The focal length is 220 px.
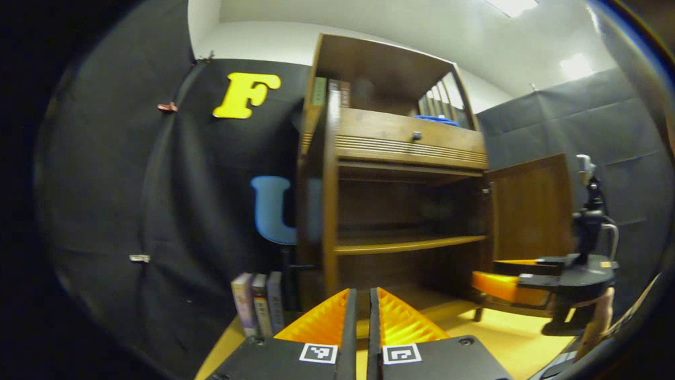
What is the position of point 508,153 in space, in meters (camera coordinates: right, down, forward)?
(1.125, -0.280, 1.073)

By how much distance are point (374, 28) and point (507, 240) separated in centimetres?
208.8

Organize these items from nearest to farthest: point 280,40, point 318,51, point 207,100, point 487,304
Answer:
point 487,304 < point 318,51 < point 207,100 < point 280,40

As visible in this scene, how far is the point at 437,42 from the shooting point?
1.460m

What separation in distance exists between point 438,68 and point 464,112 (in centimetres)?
28.6

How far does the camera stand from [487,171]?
1.768 ft

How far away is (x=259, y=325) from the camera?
0.507 m

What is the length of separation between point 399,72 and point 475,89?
1.611 m

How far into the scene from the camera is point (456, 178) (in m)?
0.631

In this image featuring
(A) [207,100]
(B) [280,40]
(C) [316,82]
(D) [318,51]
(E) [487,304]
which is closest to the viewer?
(E) [487,304]

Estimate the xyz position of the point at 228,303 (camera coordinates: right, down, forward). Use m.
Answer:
(-0.490, 0.551, 0.723)

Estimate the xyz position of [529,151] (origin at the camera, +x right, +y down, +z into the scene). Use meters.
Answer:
(1.193, -0.278, 0.921)

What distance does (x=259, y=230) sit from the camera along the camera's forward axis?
2.660ft

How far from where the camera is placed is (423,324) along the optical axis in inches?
2.62

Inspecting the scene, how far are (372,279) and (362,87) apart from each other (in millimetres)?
956

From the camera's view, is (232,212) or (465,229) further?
(232,212)

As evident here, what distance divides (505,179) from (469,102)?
0.368 m

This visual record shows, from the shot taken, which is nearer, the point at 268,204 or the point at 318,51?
the point at 318,51

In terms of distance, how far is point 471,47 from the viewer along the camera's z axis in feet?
4.607

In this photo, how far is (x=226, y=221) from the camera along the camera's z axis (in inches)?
31.01

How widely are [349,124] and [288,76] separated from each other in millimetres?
739

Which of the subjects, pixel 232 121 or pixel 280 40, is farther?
pixel 280 40

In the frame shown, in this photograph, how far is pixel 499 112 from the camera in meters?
1.132
